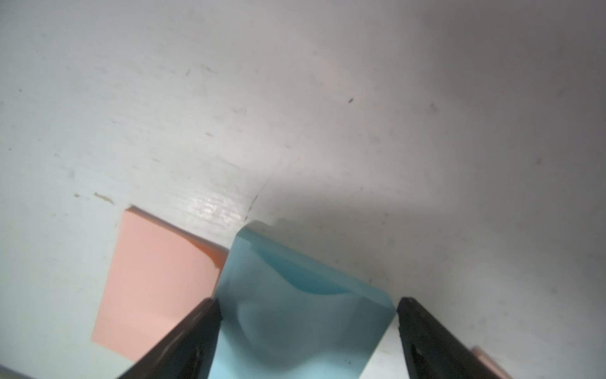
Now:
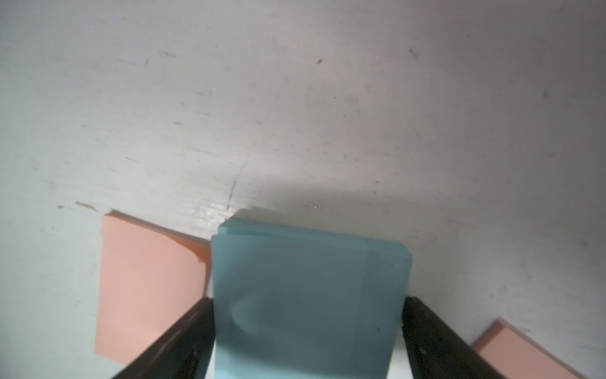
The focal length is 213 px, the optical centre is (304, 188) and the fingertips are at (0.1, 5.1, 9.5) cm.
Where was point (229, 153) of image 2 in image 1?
[255, 169]
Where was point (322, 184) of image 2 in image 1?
[337, 208]
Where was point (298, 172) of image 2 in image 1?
[317, 196]
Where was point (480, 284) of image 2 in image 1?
[463, 314]
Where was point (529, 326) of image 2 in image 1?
[500, 356]
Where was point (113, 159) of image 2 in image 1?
[139, 158]
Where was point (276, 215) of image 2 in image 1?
[290, 230]
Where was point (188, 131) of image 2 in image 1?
[219, 143]
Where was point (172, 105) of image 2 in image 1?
[208, 119]
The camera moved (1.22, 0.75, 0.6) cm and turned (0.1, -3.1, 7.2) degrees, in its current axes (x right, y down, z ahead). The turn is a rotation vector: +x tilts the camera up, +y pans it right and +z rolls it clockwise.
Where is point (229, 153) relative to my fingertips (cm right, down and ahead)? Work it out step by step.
Same point in image 1: (255, 169)
Lens distortion: small
Without the rotation = (255, 169) rotated by (-0.1, 3.1, -7.2) degrees = (265, 175)
Disparity in x = 265 - 229 = 36 px
Pixels from centre = 265 - 304 = -39 px
Depth = (focal length * move right - pixels from centre * move ahead) / disparity = (213 * 1.22 - (-39) * 0.6) / 36 = (259.86 - (-23.4)) / 36 = 283.26 / 36 = 7.9 cm
Right of the camera = (x - centre x) * depth / focal length = (229 - 304) * 7.9 / 213 = -2.8 cm
Down from the camera = (y - centre y) * depth / focal length = (153 - 188) * 7.9 / 213 = -1.3 cm
Offset = (right, down, depth) - fingertips = (-2.8, -1.3, 7.9) - (0.1, 5.1, 9.5) = (-2.9, -6.4, -1.6) cm
Between the fingers? no
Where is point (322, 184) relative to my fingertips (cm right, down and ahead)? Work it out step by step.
Same point in image 1: (337, 208)
Lens distortion: small
Without the rotation = (337, 208) rotated by (-0.1, 3.1, -7.2) degrees = (351, 204)
Disparity in x = 351 - 322 = 29 px
Pixels from centre = 351 - 304 = 47 px
Depth = (focal length * move right - pixels from centre * move ahead) / disparity = (213 * 1.22 - 47 * 0.6) / 29 = (259.86 - 28.2) / 29 = 231.66 / 29 = 8.0 cm
Right of the camera = (x - centre x) * depth / focal length = (322 - 304) * 8.0 / 213 = 0.7 cm
Down from the camera = (y - centre y) * depth / focal length = (184 - 188) * 8.0 / 213 = -0.2 cm
Offset = (right, down, depth) - fingertips = (0.7, -0.2, 8.0) - (0.1, 5.1, 9.5) = (0.6, -5.3, -1.5) cm
Between the fingers? no
